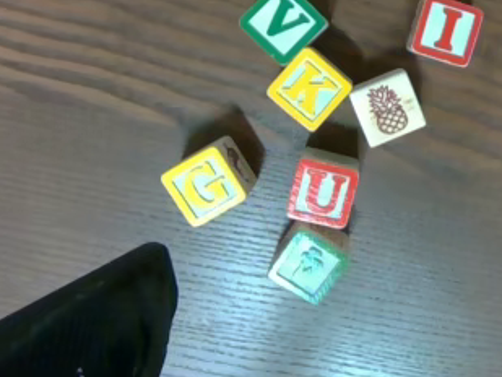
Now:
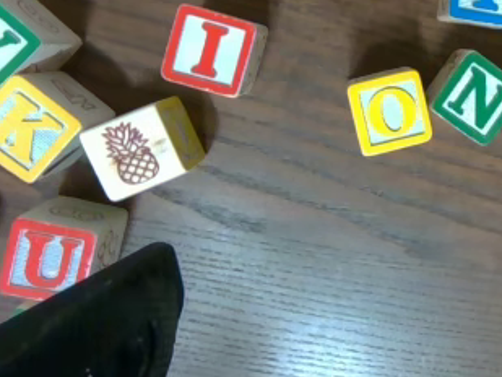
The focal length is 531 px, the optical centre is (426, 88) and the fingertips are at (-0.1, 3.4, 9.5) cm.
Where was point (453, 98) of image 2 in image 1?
out of view
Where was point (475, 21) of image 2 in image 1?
out of view
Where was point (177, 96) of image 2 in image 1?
[403, 68]
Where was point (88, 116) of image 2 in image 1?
[351, 80]
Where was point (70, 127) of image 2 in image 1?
[343, 88]
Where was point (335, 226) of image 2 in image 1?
out of view
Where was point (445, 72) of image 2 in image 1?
out of view
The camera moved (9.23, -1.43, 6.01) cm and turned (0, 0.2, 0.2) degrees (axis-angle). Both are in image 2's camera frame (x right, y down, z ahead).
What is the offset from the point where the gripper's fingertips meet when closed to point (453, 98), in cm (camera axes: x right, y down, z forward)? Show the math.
In image 1: out of view, so can't triangulate
Depth ≈ 21.5 cm
Right of the camera = (x - centre x) * depth / focal length = (453 - 426) * 21.5 / 531 = 1.1 cm
Down from the camera = (y - centre y) * depth / focal length = (98 - 88) * 21.5 / 531 = 0.4 cm
Offset = (right, down, depth) - fingertips = (1.1, 0.4, 21.5) - (-0.1, 3.4, 9.5) = (1.2, -3.0, 12.0) cm
Between the fingers? no
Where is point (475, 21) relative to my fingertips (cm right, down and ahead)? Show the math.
In image 1: out of view, so can't triangulate
Depth ≈ 21.4 cm
Right of the camera = (x - centre x) * depth / focal length = (475 - 426) * 21.4 / 531 = 2.0 cm
Down from the camera = (y - centre y) * depth / focal length = (21 - 88) * 21.4 / 531 = -2.7 cm
Offset = (right, down, depth) - fingertips = (2.0, -2.7, 21.4) - (-0.1, 3.4, 9.5) = (2.1, -6.1, 11.9) cm
Between the fingers? no
